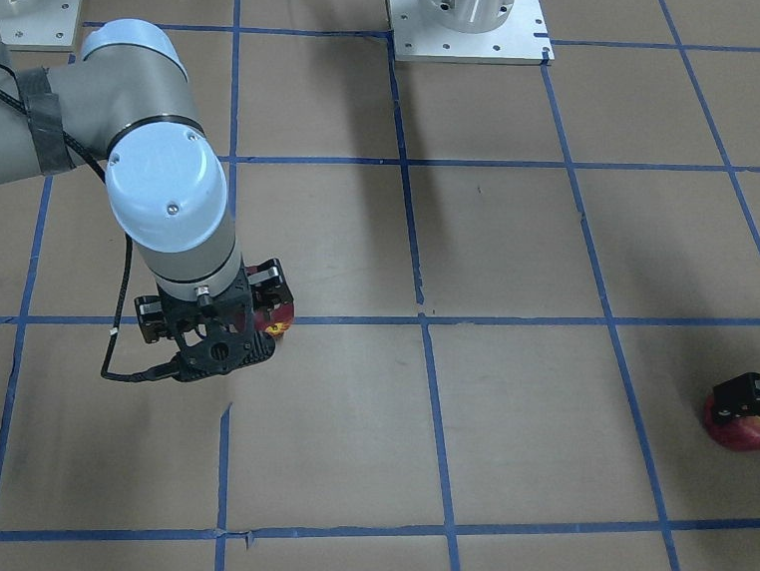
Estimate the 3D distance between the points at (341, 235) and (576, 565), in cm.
45.6
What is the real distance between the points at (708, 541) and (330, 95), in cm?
71.9
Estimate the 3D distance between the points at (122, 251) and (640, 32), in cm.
89.6
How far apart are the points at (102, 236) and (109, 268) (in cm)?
5.0
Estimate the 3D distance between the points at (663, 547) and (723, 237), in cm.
42.9
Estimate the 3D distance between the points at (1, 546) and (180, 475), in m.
0.191
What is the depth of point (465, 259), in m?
0.910
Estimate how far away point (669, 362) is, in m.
0.855
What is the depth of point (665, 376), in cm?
84.2
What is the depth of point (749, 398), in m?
0.714
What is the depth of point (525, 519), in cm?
75.3
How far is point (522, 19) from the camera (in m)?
1.114
